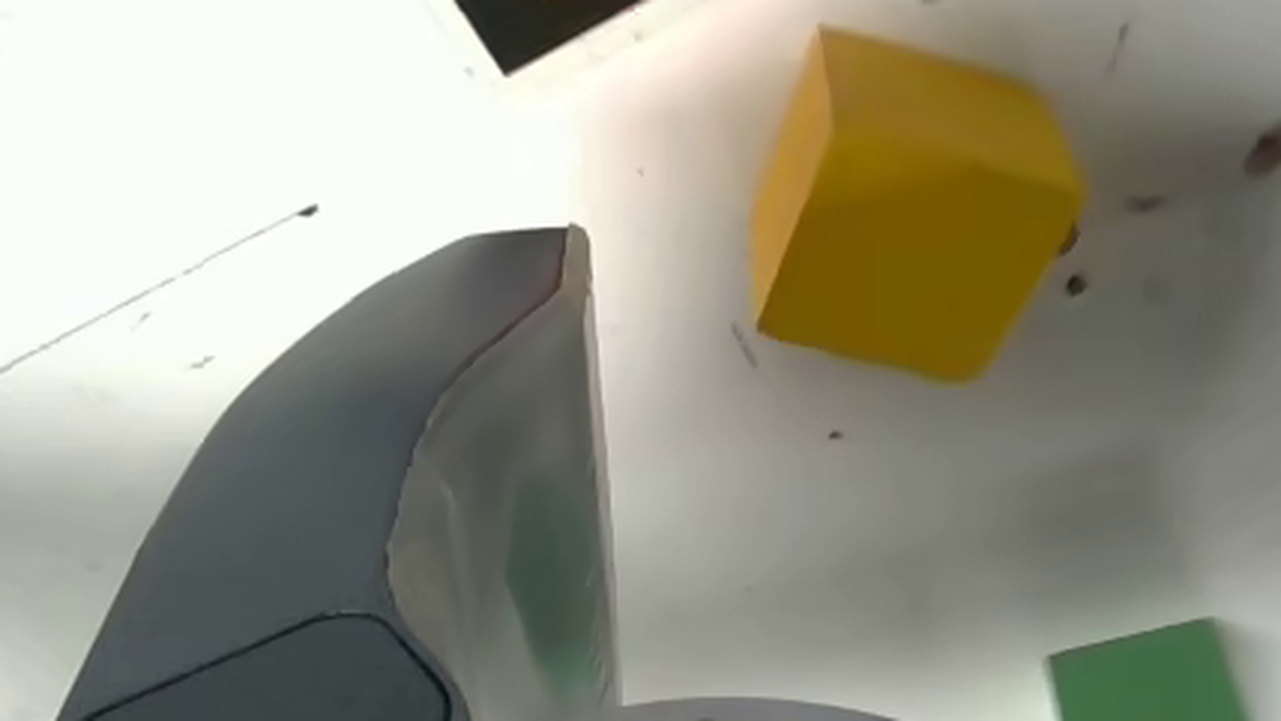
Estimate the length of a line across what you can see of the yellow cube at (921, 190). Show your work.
Real span: about 5.5 cm
Opposite edges: (874, 364), (957, 60)
Apparent span = sqrt((957 - 874)^2 + (364 - 60)^2) = 315 px
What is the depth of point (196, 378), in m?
0.271
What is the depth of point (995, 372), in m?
0.245
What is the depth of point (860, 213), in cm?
17.9
